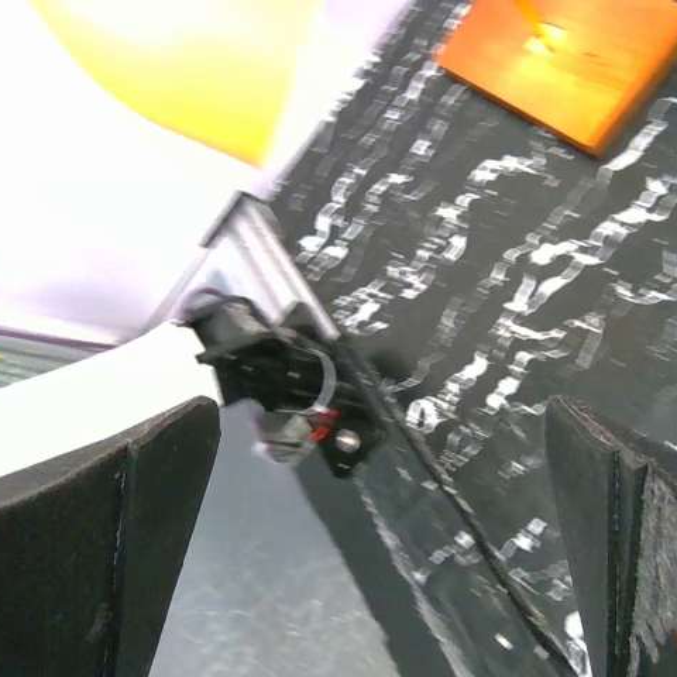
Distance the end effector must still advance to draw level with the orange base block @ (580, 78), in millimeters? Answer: 362 mm
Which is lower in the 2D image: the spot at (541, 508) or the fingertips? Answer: the spot at (541, 508)
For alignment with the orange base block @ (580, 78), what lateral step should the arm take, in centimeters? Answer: right 15.1 cm
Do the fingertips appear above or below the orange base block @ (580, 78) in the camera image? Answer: below
